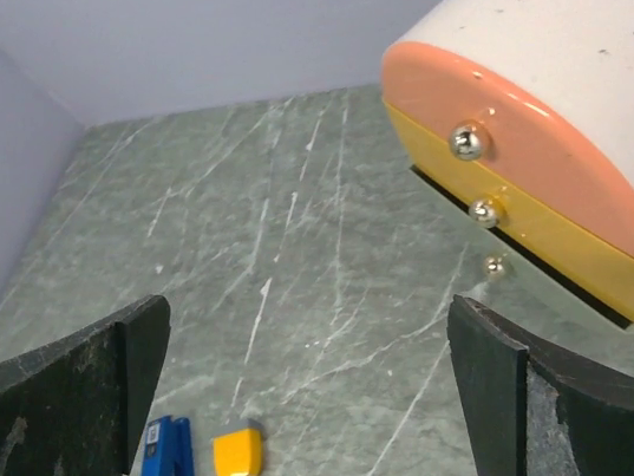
State how much farther from the camera the spot at (600, 238) is than the spot at (463, 351). Tell me briefly. The gap is 13.2 centimetres.
What distance is there between the spot at (463, 351) and the spot at (583, 220)? Tell me briefly. ~17.1 centimetres
How much further away from here is the spot at (511, 46) than the spot at (69, 382)? Tell me briefly. That's about 15.1 centimetres.
How far back from the lens is the spot at (501, 298)? Tell me briefly. Looks like 45.0 centimetres.
Distance between the spot at (600, 238) and the spot at (501, 298) please
Tell me briefly. About 19.7 centimetres.
How far is the spot at (583, 220) from me, looking through this camera? Tell me briefly. Depth: 26.2 centimetres.
At what distance from the camera does the spot at (117, 223) appear? Tell me briefly. The camera is 76.0 centimetres from the spot at (117, 223).
